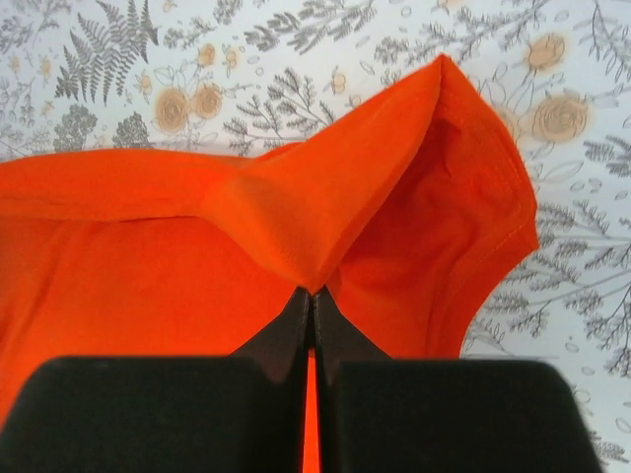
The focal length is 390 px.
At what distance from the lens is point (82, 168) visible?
329mm

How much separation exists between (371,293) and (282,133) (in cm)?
13.9

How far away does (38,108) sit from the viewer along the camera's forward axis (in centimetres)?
42.7

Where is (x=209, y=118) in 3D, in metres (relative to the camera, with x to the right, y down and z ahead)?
(-0.090, -0.104, 0.328)

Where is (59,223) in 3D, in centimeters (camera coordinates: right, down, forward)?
(-28.0, -1.9, 41.9)

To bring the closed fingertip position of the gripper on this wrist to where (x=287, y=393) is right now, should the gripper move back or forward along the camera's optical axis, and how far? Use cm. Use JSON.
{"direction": "back", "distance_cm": 10.4}

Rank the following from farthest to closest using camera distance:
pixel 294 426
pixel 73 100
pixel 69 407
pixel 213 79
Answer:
pixel 73 100
pixel 213 79
pixel 294 426
pixel 69 407

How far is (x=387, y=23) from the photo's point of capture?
0.259 metres

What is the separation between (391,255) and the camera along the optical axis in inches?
10.11

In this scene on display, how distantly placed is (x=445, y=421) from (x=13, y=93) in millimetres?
582

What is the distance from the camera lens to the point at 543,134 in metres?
0.225

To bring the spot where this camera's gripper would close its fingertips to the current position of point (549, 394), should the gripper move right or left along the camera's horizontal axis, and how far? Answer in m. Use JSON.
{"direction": "right", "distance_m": 0.021}

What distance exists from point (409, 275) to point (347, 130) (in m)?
0.101

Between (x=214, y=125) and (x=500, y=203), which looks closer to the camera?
(x=500, y=203)

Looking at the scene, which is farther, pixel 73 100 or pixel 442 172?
pixel 73 100

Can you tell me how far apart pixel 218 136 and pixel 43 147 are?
0.805 ft

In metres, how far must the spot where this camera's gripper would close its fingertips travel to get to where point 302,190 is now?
0.075

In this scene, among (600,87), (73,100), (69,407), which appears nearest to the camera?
(69,407)

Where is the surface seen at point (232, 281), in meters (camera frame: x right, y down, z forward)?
(-0.071, 0.034, 0.330)

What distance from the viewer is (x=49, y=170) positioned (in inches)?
13.70

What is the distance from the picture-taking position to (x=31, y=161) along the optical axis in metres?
0.363

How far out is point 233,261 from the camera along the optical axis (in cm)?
32.9

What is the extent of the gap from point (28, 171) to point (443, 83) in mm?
372

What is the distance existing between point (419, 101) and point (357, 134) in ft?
0.132

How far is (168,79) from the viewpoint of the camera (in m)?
0.344

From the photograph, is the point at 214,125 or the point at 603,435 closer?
the point at 603,435

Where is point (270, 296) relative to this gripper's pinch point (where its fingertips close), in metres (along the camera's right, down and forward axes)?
(-0.035, 0.025, 0.164)
